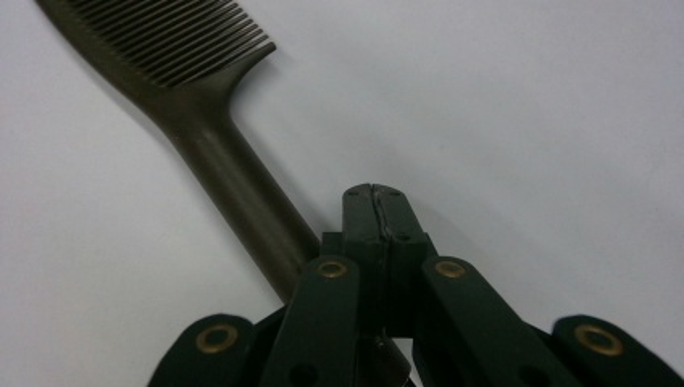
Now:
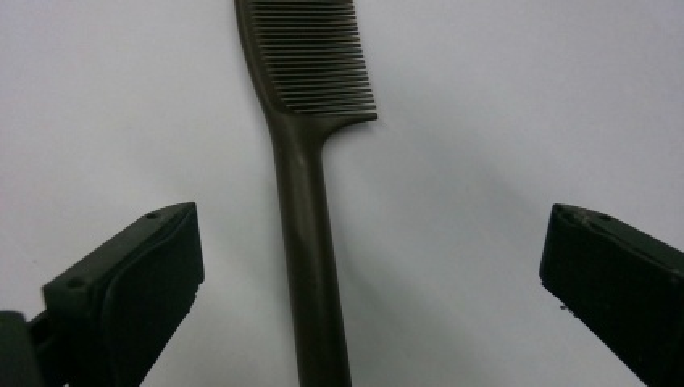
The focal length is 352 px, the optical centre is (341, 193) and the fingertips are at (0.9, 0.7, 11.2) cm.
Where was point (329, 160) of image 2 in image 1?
[243, 118]
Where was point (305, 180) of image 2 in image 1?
[224, 156]
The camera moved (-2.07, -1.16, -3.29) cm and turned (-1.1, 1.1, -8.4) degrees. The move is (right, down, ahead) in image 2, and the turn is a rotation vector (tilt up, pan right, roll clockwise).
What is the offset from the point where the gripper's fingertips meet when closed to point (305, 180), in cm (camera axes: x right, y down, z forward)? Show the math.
Match in image 1: (224, 156)
Lens distortion: small
With the camera's turn undone = (224, 156) rotated by (1.1, -1.1, 8.4) degrees = (223, 132)
Disparity in x = 223 − 305 = -82 px
Pixels from centre = 223 − 341 = -118 px
Depth = (focal length × move right − pixels from centre × move ahead) / disparity = (352 × (-2.07) − (-118) × (-3.29)) / (-82) = (-728.64 − 388.22) / (-82) = -1116.86 / (-82) = 13.6 cm
Right of the camera = (x − centre x) × depth / focal length = (305 − 341) × 13.6 / 352 = -1.4 cm
Down from the camera = (y − centre y) × depth / focal length = (180 − 193) × 13.6 / 352 = -0.5 cm
Offset = (right, down, depth) − fingertips = (-1.4, -0.5, 13.6) − (0.9, 0.7, 11.2) = (-2.3, -1.2, 2.4) cm
Between the fingers? no
